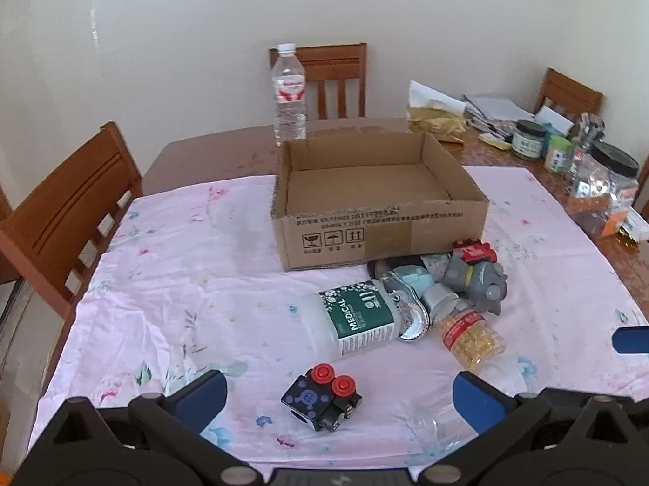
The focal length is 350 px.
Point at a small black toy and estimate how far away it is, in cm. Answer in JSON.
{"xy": [322, 397], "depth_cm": 27.1}
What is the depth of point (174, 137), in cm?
131.6
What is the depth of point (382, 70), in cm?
125.6
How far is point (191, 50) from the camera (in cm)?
105.8
